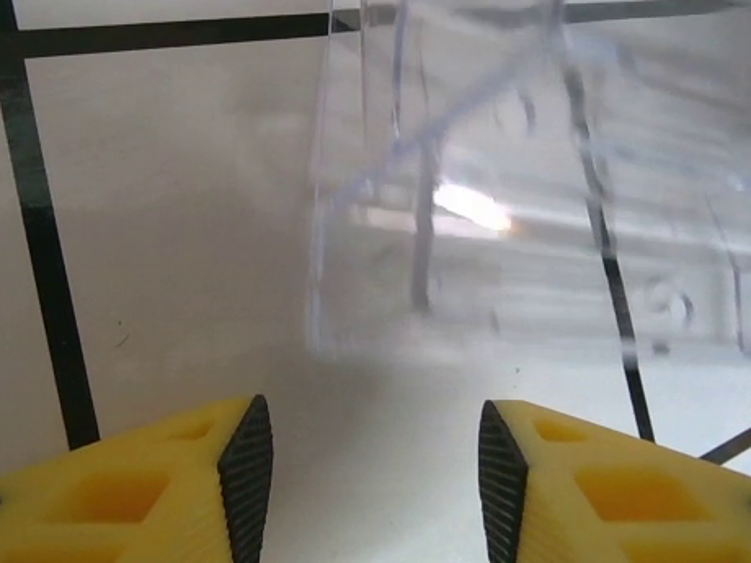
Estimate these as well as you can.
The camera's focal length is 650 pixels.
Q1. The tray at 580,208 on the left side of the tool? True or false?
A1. False.

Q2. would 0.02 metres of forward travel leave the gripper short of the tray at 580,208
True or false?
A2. True.

